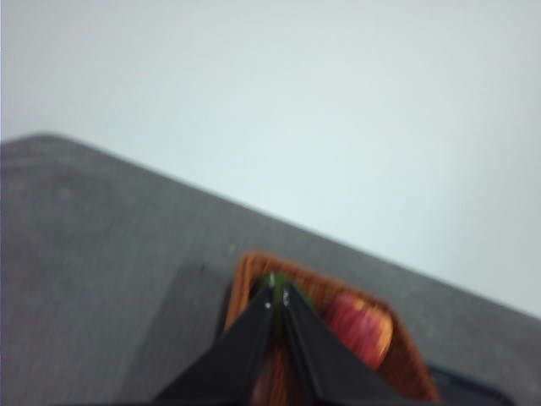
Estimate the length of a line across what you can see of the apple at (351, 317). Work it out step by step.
Real size ≈ 6.9 cm
Edges: (331, 302), (388, 347)
Size in the image = √((388 - 331)² + (347 - 302)²) = 73 px
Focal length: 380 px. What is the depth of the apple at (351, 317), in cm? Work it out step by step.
Depth = focal length · real size / size in the image = 380 · 6.9 / 73 = 35.9 cm
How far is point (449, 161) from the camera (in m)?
0.738
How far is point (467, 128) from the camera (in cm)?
71.6
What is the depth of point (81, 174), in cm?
60.4
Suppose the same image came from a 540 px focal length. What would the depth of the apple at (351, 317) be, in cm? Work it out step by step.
Depth = focal length · real size / size in the image = 540 · 6.9 / 73 = 51.0 cm
